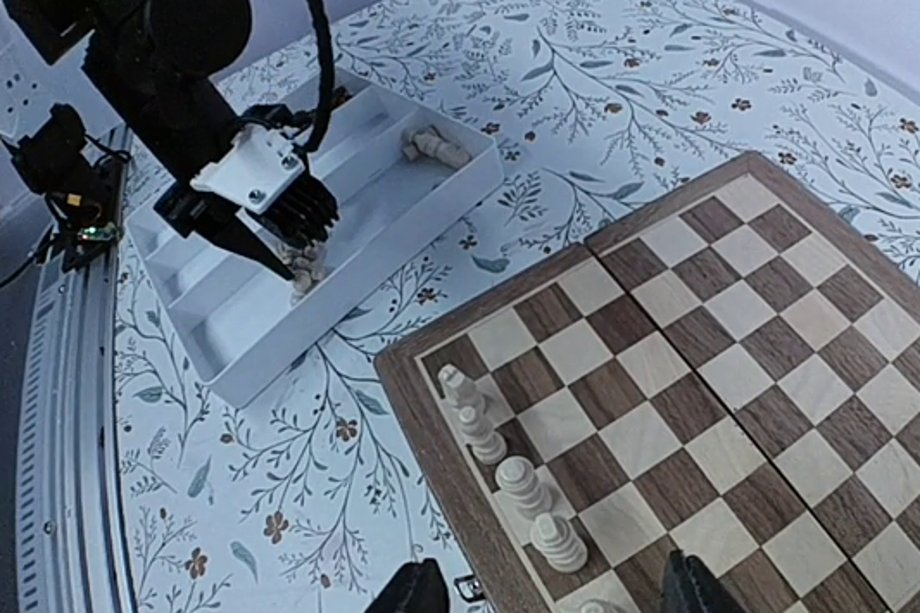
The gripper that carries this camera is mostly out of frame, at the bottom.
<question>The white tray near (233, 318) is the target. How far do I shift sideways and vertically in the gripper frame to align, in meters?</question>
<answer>Left by 0.231 m and down by 0.107 m</answer>
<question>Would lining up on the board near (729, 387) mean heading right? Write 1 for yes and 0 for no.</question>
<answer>1</answer>
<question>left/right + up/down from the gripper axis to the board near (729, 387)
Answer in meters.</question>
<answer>Right by 0.093 m and down by 0.079 m</answer>
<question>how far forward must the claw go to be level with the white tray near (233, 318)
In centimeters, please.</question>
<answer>29.2 cm</answer>
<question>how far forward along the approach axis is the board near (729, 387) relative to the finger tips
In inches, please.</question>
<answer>6.7 in</answer>
